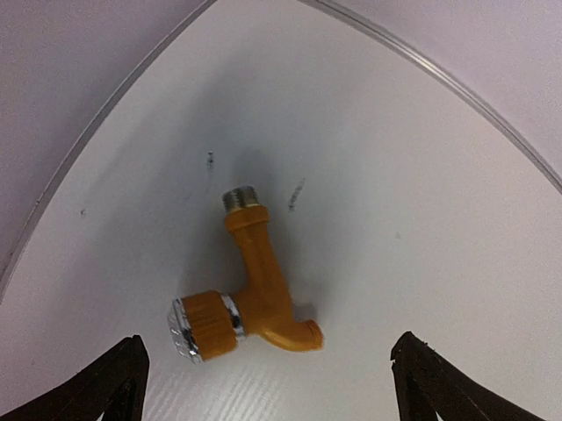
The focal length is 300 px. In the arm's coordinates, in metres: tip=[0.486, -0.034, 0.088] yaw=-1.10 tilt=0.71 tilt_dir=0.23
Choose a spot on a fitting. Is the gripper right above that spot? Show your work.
Fitting: at (209, 322)
Spot straight below the gripper: (252, 326)
Offset right in the picture ≈ -0.023 m
Offset up in the picture ≈ 0.004 m
Picture right, in the arm's axes = (cos(yaw), sin(yaw)) = (cos(-1.10), sin(-1.10)) = (0.454, -0.891)
Picture up, in the arm's axes = (-sin(yaw), cos(yaw)) = (0.891, 0.454)
Move = offset right × picture right + offset up × picture up = -0.023 × (0.454, -0.891) + 0.004 × (0.891, 0.454) = (-0.007, 0.022) m
Goal = tip + move = (0.486, -0.034) + (-0.007, 0.022) = (0.479, -0.012) m
Distance to move = √((-0.007)² + 0.022²) = 0.023 m
Lined up (within 0.02 m)? 0.023 ≥ 0.02, so no
